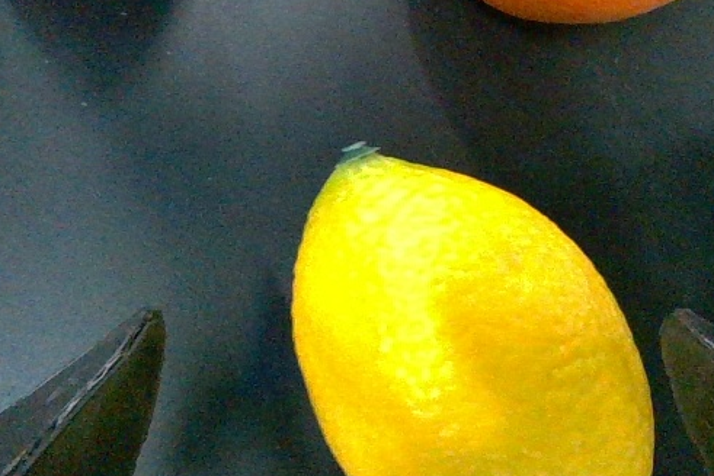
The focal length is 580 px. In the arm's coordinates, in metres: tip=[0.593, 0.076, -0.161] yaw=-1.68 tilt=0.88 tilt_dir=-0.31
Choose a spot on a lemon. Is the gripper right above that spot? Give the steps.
Lemon: pixel (468, 352)
Going straight down, the gripper lands at: (406, 329)
Error right in the picture ≈ 0.006 m
Error up in the picture ≈ -0.004 m
Picture right, in the arm's axes = (cos(yaw), sin(yaw)) = (cos(-1.68), sin(-1.68)) = (-0.109, -0.994)
Picture up, in the arm's axes = (-sin(yaw), cos(yaw)) = (0.994, -0.109)
Move = error right * picture right + error up * picture up = 0.006 * (-0.109, -0.994) + (-0.004) * (0.994, -0.109) = (-0.005, -0.006) m
Goal = tip + move = (0.593, 0.076) + (-0.005, -0.006) = (0.588, 0.070) m
Distance to move = sqrt((-0.005)^2 + (-0.006)^2) = 0.008 m
Lined up (within 0.02 m)? 0.008 < 0.02, so yes
